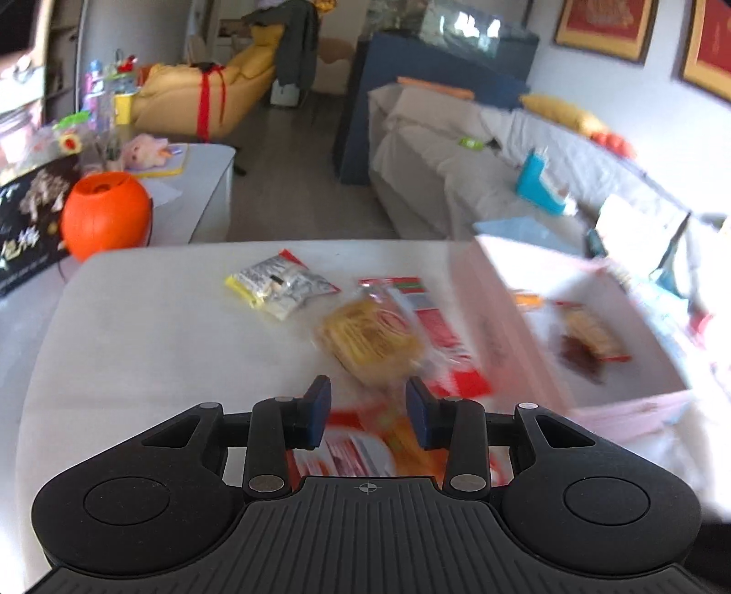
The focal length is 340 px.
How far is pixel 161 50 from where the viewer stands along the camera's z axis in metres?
2.60

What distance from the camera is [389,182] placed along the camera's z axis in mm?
1450

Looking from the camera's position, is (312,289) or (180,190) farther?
(180,190)

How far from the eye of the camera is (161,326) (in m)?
0.23

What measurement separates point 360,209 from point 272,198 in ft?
1.43

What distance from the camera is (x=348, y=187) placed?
1.84 m

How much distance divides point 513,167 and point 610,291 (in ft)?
3.72

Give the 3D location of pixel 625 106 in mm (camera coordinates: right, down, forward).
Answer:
(1183, -892, 1024)

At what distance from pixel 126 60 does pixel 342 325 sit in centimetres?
376.7

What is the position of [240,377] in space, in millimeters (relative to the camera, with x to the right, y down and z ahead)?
(-84, 50, 213)

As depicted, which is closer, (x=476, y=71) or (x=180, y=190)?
(x=180, y=190)

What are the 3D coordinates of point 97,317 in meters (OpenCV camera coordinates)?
(-0.218, 0.012, 0.214)

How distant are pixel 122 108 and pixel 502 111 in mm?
3000

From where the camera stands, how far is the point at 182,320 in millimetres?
236

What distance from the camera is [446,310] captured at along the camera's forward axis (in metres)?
0.32

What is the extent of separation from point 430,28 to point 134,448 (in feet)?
7.03

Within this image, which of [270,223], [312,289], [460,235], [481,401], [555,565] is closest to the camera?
[555,565]

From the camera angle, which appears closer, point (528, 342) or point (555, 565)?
point (555, 565)

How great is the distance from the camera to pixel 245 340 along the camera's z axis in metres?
0.24

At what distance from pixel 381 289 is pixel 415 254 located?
0.09 metres

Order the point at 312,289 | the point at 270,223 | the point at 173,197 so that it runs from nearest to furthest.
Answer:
the point at 312,289, the point at 173,197, the point at 270,223

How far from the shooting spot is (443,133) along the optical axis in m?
1.43

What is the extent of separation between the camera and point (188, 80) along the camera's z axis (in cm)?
113.1
